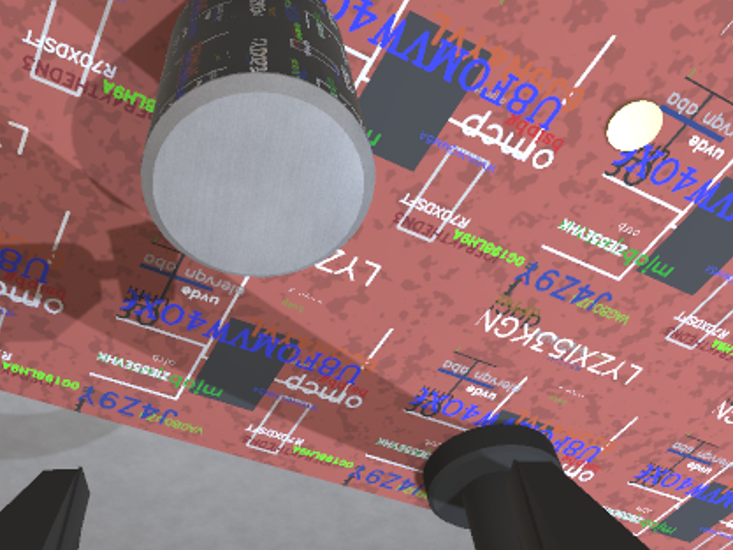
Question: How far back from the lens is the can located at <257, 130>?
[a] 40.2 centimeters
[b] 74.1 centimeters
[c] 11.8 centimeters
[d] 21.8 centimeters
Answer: d

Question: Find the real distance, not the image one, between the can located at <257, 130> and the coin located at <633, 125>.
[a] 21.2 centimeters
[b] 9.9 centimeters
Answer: a

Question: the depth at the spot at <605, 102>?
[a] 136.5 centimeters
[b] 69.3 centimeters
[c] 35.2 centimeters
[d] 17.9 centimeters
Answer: c

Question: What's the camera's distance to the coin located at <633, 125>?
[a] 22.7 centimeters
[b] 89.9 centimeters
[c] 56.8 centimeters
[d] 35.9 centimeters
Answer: d

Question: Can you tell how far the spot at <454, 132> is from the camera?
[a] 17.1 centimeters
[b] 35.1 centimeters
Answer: b

